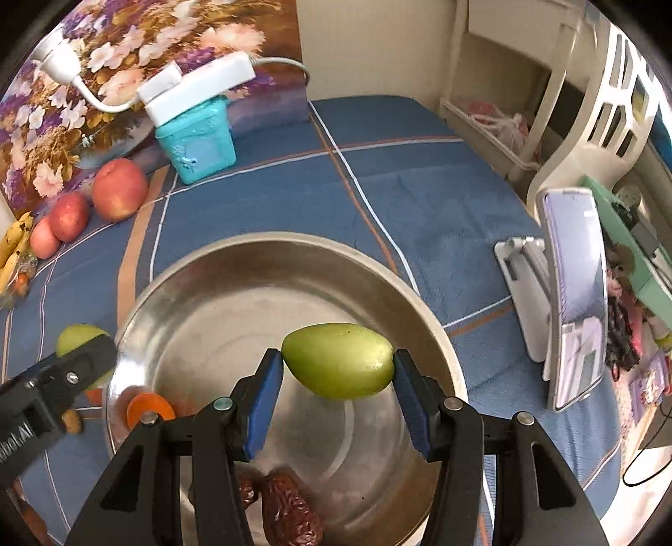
| distance from camera to pixel (347, 234) | 20 cm. |
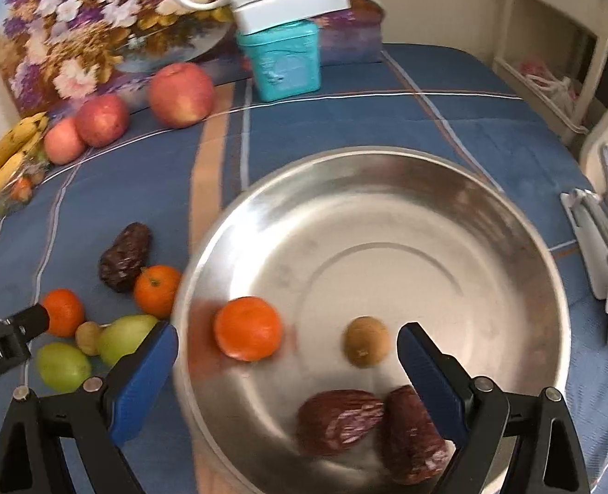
| distance from camera to pixel (302, 373) | 15 cm. |
